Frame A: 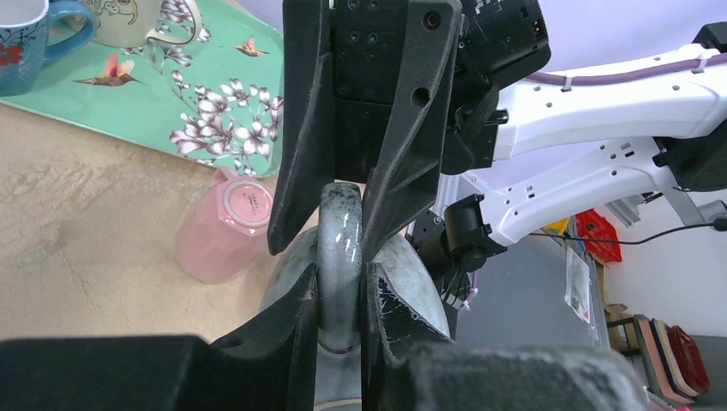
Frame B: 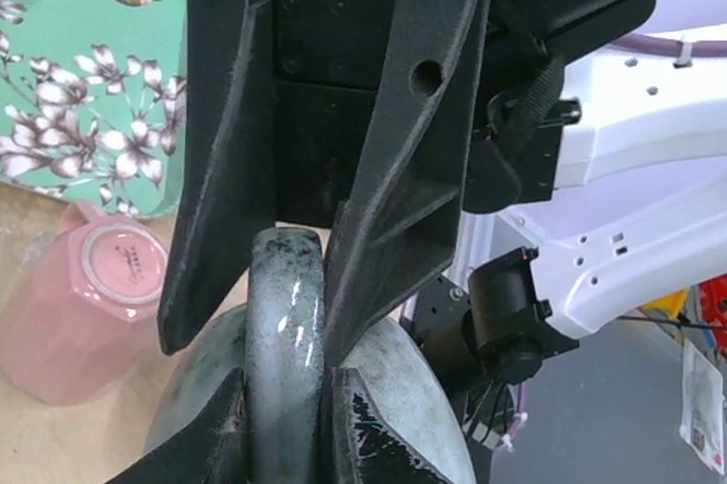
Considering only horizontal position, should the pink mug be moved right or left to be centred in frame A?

right

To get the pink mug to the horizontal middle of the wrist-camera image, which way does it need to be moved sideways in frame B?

right

